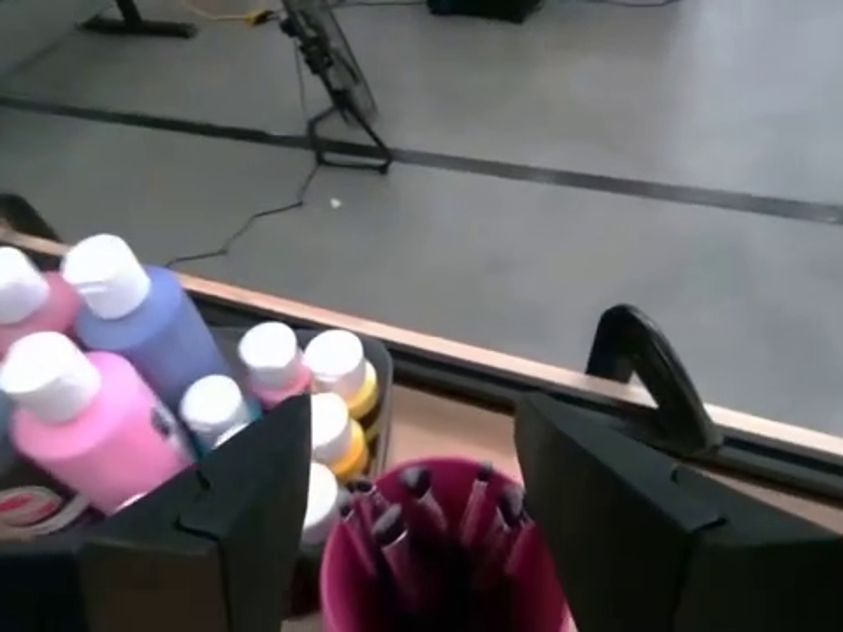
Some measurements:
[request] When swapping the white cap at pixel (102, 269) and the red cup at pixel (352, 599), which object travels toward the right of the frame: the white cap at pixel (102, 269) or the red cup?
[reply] the white cap
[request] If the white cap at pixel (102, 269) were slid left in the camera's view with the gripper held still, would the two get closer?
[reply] no
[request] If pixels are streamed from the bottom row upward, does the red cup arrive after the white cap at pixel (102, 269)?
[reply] no
